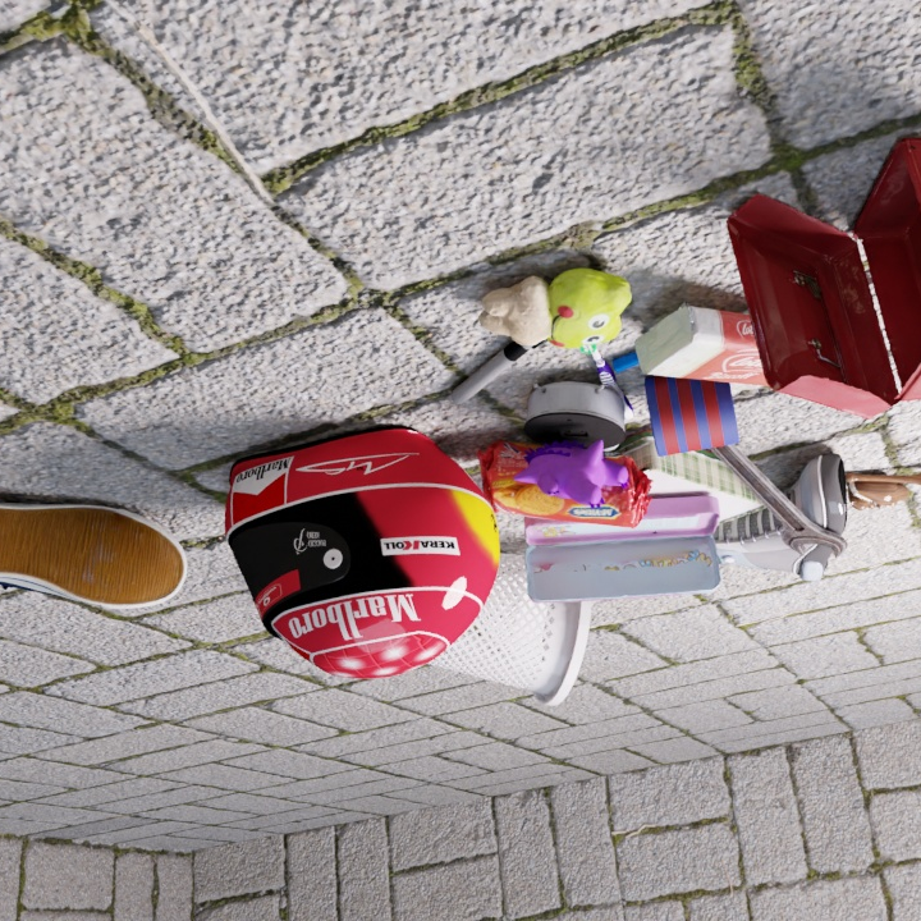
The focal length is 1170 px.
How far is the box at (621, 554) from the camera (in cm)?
126.6
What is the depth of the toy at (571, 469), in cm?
109.2
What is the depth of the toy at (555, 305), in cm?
93.0
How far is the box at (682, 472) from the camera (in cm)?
128.2
